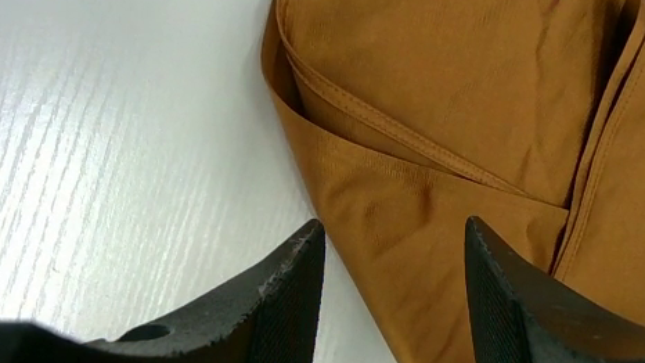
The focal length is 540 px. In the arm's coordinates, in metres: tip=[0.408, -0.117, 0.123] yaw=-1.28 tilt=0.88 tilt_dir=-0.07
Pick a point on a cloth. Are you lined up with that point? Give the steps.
Cloth: at (465, 60)
Going straight down, the gripper lands at: (301, 186)
Error right in the picture ≈ 0.086 m
Error up in the picture ≈ 0.059 m
Picture right, in the arm's axes = (cos(yaw), sin(yaw)) = (cos(-1.28), sin(-1.28)) = (0.287, -0.958)
Picture up, in the arm's axes = (-sin(yaw), cos(yaw)) = (0.958, 0.287)
Move = error right × picture right + error up × picture up = 0.086 × (0.287, -0.958) + 0.059 × (0.958, 0.287) = (0.081, -0.065) m
Target = tip + move = (0.408, -0.117) + (0.081, -0.065) = (0.489, -0.182) m
Length of the move = √(0.081² + (-0.065)²) = 0.104 m
Lined up (within 0.02 m)? 0.104 ≥ 0.02, so no
